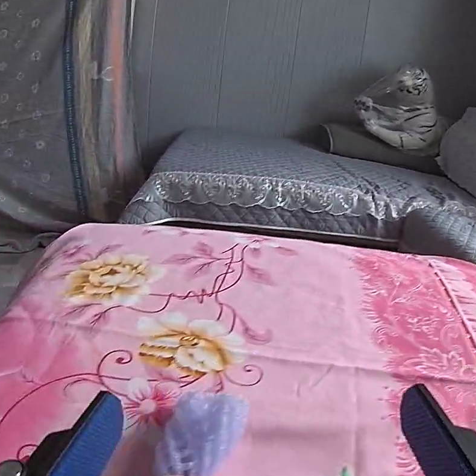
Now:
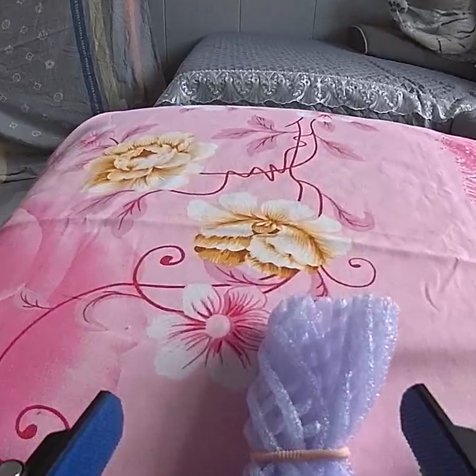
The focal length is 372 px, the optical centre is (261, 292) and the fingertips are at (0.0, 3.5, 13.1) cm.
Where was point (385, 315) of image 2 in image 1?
[237, 406]
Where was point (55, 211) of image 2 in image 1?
[44, 313]
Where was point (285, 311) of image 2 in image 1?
[184, 400]
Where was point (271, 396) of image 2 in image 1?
[167, 446]
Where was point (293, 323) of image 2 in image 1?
[188, 407]
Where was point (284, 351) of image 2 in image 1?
[180, 423]
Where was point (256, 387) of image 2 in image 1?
[162, 442]
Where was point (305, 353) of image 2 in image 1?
[192, 425]
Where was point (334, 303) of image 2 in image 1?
[214, 397]
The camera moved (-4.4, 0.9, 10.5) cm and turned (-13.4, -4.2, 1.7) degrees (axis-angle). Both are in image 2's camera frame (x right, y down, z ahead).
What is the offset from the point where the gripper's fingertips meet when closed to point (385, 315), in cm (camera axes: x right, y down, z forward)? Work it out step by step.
Same point in image 1: (237, 406)
Lens distortion: small
Without the rotation = (237, 406) rotated by (13.4, 4.2, -1.7) degrees = (267, 316)
Parallax in x = 267 − 385 = -118 px
Pixels from centre = 267 − 261 = 6 px
Depth = (focal length × move right − pixels from centre × move ahead) ÷ parallax = (372 × (-4.4) − 6 × 10.5) ÷ (-118) = (-1636.8 − 63) ÷ (-118) = -1699.8 ÷ (-118) = 14.4 cm
Right of the camera ≈ 5.0 cm
Down from the camera ≈ 0.9 cm
From the fingertips = (right, down, depth) − fingertips = (5.0, 0.9, 14.4) − (0.0, 3.5, 13.1) = (5.0, -2.6, 1.3) cm
If I closed now, would that point be between the fingertips? no
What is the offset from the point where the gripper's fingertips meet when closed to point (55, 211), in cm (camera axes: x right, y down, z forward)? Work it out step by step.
Same point in image 1: (44, 313)
Lens distortion: too large to triangulate
Depth by eye ≈ 24.9 cm
Right of the camera ≈ -15.8 cm
Down from the camera ≈ -6.2 cm
From the fingertips = (right, down, depth) − fingertips = (-15.8, -6.2, 24.9) − (0.0, 3.5, 13.1) = (-15.8, -9.7, 11.8) cm
If I closed now, would that point be between the fingertips? no
